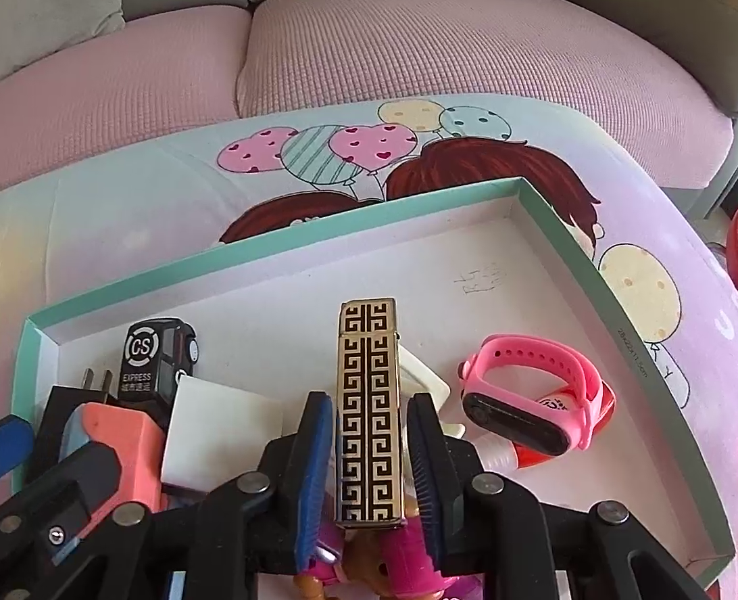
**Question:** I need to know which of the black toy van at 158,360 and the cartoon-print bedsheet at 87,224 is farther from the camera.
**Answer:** The cartoon-print bedsheet

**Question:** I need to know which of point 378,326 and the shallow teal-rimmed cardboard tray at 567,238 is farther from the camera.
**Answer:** The shallow teal-rimmed cardboard tray at 567,238

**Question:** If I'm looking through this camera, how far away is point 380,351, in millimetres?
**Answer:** Around 139mm

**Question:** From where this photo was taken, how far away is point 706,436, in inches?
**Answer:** Around 6.1in

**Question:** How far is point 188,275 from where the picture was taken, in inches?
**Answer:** Around 7.6in

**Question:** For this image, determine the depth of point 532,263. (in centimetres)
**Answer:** Around 22.1cm

